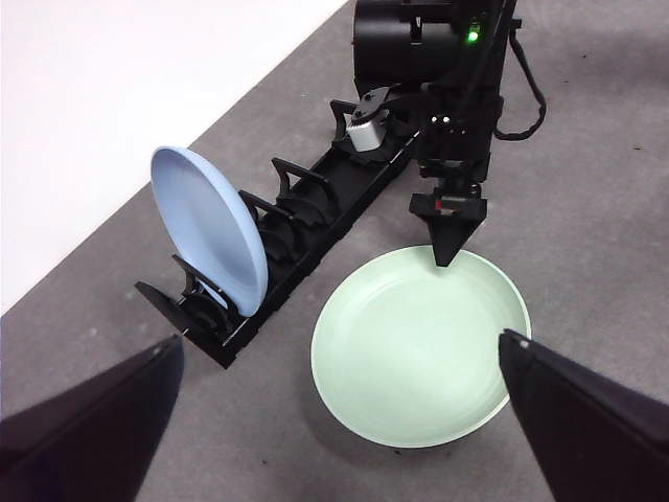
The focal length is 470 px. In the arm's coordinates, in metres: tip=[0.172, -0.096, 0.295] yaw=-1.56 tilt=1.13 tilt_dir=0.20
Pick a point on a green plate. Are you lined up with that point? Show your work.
Green plate: at (418, 356)
Going straight down, the gripper lands: below the image
Offset right in the image ≈ -0.036 m
Offset up in the image ≈ 0.154 m
Image right, in the arm's axes = (cos(yaw), sin(yaw)) = (cos(-1.56), sin(-1.56)) = (0.011, -1.000)
Image up, in the arm's axes = (-sin(yaw), cos(yaw)) = (1.000, 0.011)
Move = offset right · image right + offset up · image up = -0.036 · (0.011, -1.000) + 0.154 · (1.000, 0.011) = (0.154, 0.038) m
Target = tip + move = (0.172, -0.096) + (0.154, 0.038) = (0.326, -0.058) m
Length of the move = √(0.154² + 0.038²) = 0.159 m
Lined up (within 0.02 m)? 0.159 ≥ 0.02, so no
